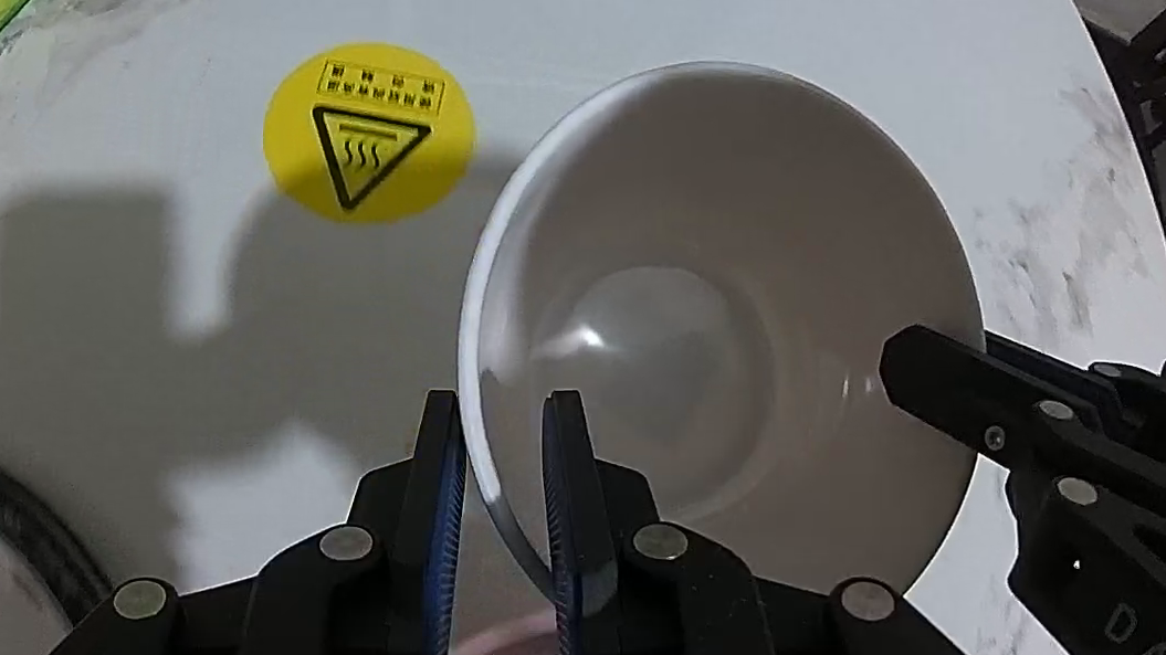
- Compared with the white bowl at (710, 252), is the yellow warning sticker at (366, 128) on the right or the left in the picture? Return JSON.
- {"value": "left"}
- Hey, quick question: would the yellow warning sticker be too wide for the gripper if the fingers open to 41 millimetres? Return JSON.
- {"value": true}
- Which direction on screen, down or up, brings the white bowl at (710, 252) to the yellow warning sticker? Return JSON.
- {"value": "up"}
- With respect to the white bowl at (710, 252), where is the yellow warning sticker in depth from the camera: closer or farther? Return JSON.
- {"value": "farther"}
